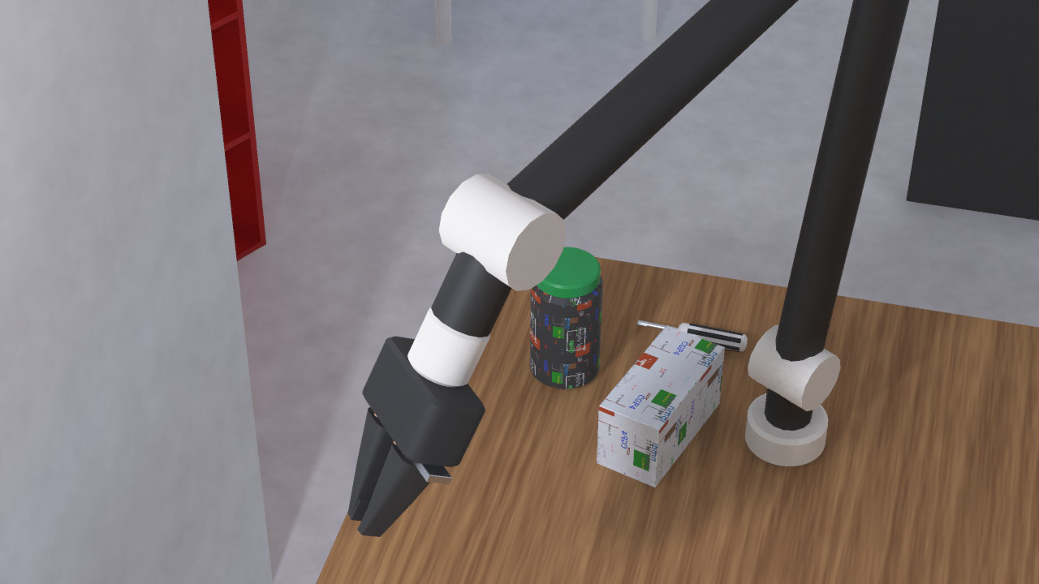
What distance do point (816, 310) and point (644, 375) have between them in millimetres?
179

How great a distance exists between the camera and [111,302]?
1.88 meters

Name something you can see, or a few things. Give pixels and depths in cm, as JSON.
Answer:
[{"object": "screwdriver", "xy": [709, 334], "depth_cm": 194.0}]

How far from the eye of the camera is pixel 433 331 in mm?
1306

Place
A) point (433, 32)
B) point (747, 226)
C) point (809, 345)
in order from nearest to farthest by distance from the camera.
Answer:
point (809, 345) → point (747, 226) → point (433, 32)

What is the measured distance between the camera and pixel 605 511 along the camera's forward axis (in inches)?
69.84

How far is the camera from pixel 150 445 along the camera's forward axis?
2.04 meters

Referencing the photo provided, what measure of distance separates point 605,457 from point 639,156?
1558 millimetres

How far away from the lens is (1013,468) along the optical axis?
182.0 cm

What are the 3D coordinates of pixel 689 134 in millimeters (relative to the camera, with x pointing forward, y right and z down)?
(3368, 296, -275)

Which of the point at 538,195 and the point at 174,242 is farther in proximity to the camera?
the point at 174,242

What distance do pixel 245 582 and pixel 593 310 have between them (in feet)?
2.65

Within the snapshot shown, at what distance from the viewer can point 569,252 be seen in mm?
1857

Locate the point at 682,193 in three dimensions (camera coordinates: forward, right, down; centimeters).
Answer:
(323.4, 27.2, -16.5)

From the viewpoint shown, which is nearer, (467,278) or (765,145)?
(467,278)

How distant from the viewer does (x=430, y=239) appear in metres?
3.13

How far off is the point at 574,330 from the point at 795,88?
1742mm

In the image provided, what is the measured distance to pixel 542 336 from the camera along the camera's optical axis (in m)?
1.86
